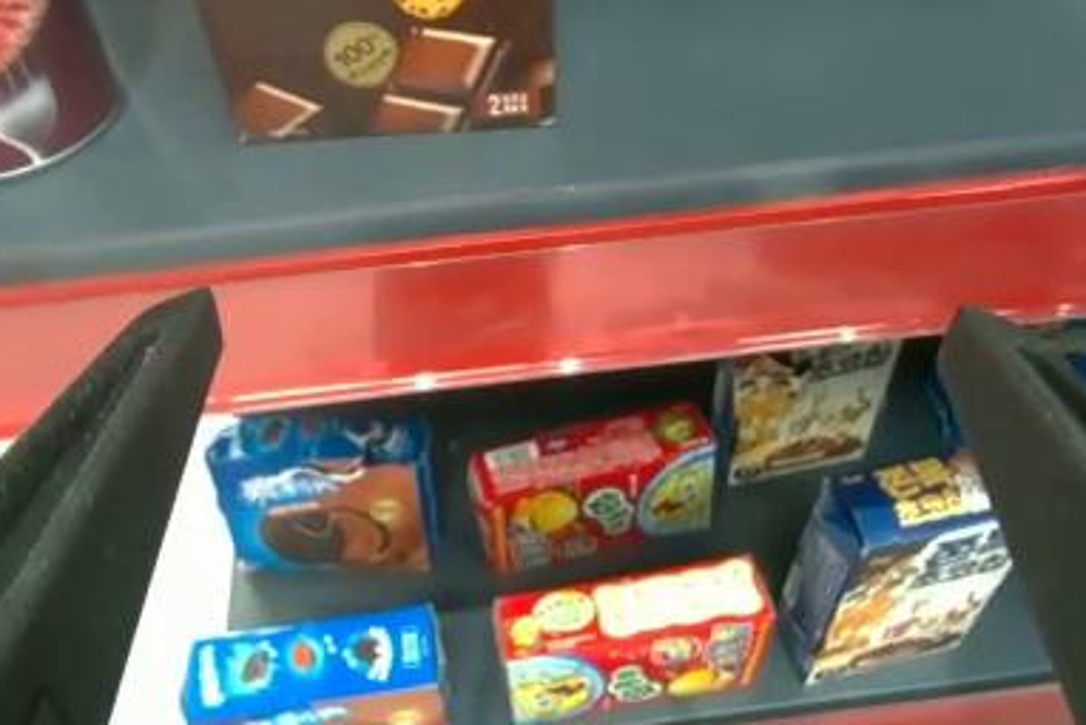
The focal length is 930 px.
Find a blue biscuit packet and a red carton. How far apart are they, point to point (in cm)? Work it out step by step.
Blue biscuit packet: at (314, 697), depth ≈ 52.5 cm
Red carton: at (604, 484), depth ≈ 60.6 cm
Gap across the image ≈ 20.7 cm
Depth gap = 60.6 - 52.5 = 8.1 cm
Distance = sqrt(gap across the image^2 + depth gap^2) = sqrt(20.7^2 + 8.1^2) = 22.2 cm
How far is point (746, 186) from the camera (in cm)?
26.6
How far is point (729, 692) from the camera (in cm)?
58.9
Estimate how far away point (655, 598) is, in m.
0.551
